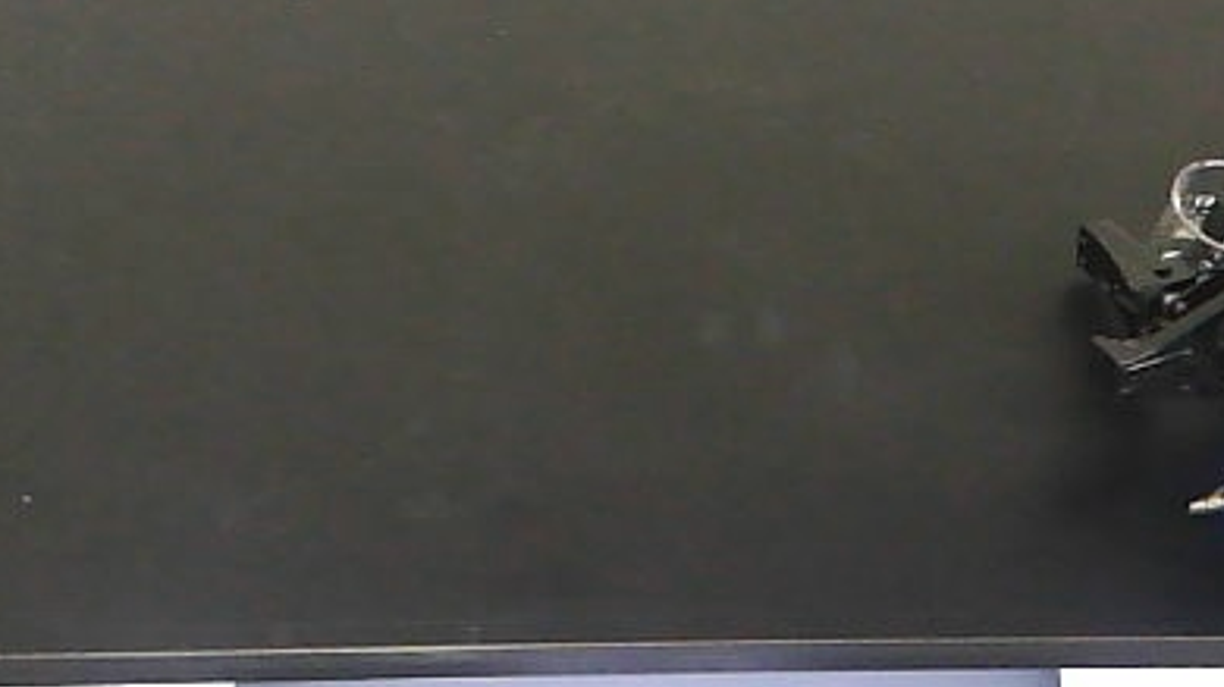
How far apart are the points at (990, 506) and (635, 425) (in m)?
0.144
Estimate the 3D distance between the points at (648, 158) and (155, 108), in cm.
23.9
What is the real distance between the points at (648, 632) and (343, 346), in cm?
18.4
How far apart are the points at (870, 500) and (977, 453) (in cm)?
4.7
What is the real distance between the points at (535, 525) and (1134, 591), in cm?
22.7
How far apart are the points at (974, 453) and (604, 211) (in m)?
0.203
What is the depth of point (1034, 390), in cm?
63.1
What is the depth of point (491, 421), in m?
0.624
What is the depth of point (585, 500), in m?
0.600
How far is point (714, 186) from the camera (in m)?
0.706
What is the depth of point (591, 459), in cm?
61.2
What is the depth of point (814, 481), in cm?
60.7
